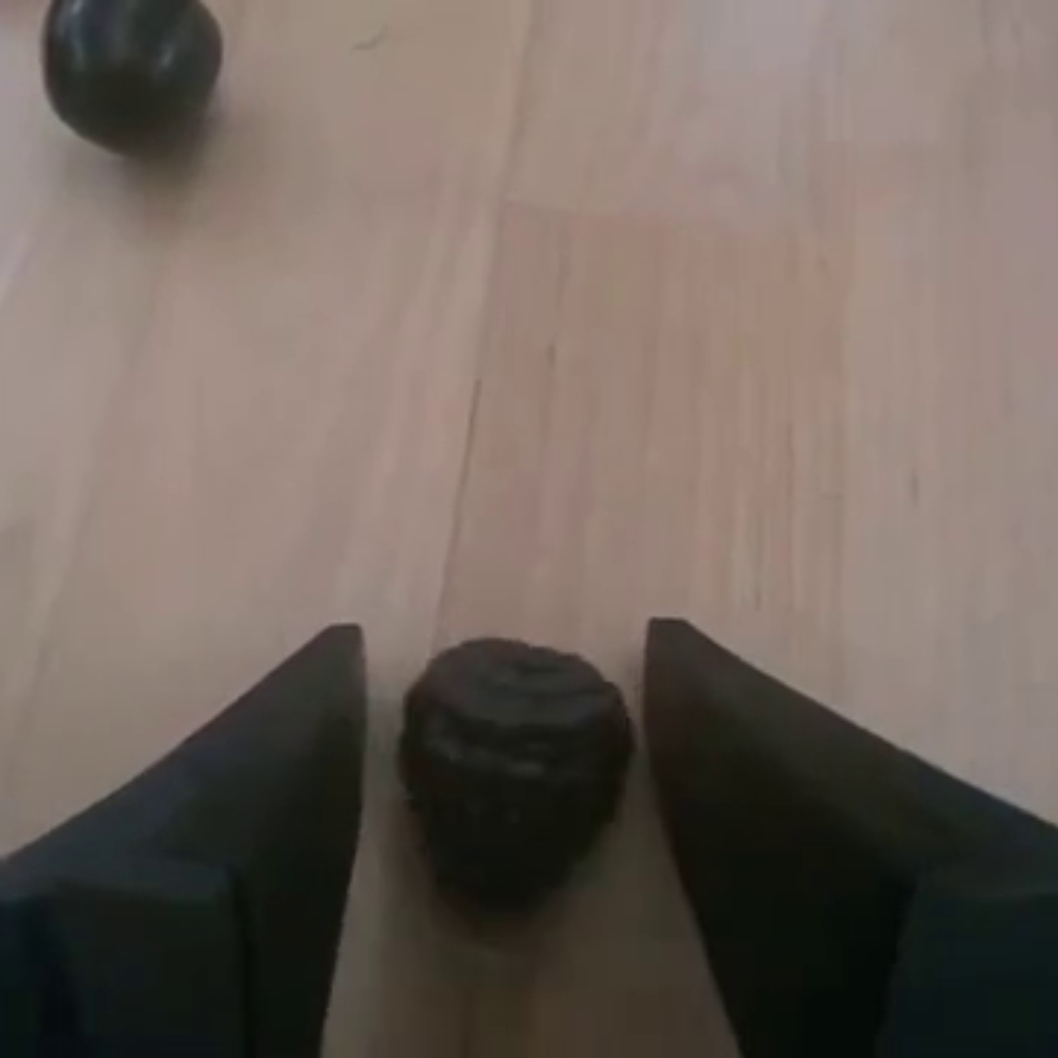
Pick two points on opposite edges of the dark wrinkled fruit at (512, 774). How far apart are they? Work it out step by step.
Real size: about 2.3 cm
Edges: (404, 774), (624, 774)
Apparent size = 624 - 404 = 220 px
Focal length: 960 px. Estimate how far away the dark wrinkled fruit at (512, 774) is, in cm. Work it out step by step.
Depth = focal length * real size / apparent size = 960 * 2.3 / 220 = 10.0 cm
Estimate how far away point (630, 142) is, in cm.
13.3
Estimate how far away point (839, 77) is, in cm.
13.2
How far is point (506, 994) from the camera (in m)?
0.100
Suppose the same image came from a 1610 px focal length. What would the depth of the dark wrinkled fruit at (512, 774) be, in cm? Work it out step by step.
Depth = focal length * real size / apparent size = 1610 * 2.3 / 220 = 16.8 cm
